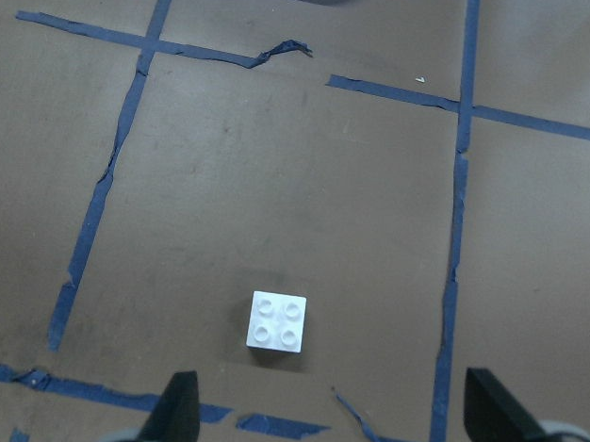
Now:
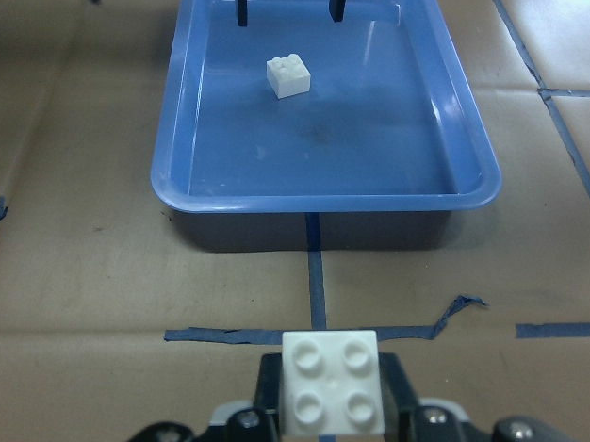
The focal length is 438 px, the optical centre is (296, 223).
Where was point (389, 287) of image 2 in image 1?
[232, 22]
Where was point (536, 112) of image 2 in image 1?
out of view
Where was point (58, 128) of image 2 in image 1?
out of view
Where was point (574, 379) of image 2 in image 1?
[363, 127]
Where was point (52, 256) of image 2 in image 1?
out of view
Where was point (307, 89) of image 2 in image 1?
out of view
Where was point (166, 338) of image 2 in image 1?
[19, 19]
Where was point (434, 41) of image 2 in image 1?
out of view
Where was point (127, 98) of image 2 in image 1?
out of view
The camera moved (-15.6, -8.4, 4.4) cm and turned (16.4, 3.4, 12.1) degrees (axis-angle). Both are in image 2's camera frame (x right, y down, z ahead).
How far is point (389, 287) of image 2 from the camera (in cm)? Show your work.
Match in image 1: (232, 22)
Lens distortion: small
With the camera's turn undone = (232, 22) rotated by (-16.4, -3.4, -12.1) degrees = (186, 176)
Shift in x = 186 − 389 = -203 px
Pixels from centre = 186 − 296 = -110 px
Depth = (focal length × move right − pixels from centre × move ahead) ÷ shift = (438 × (-15.6) − (-110) × 4.4) ÷ (-203) = (-6832.8 − (-484)) ÷ (-203) = -6348.8 ÷ (-203) = 31.3 cm
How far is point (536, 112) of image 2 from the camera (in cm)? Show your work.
Match in image 1: out of view, so can't triangulate
Estimated depth ≈ 41.7 cm
